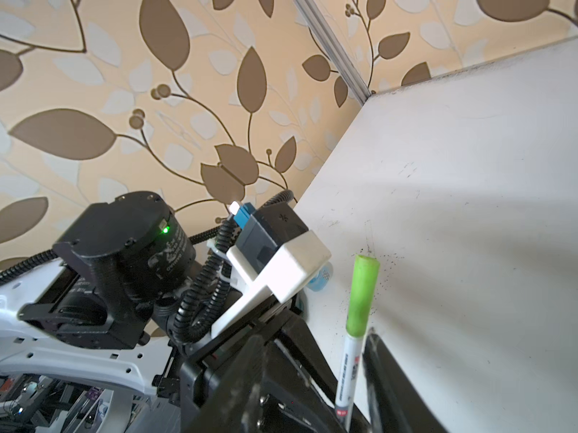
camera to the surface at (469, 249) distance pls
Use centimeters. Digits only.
29.1
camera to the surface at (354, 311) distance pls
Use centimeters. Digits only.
12.2
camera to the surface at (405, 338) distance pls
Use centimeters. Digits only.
29.6
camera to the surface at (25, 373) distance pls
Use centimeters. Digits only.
33.3
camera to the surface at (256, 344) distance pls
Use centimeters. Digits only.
8.7
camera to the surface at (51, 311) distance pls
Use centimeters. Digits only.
21.7
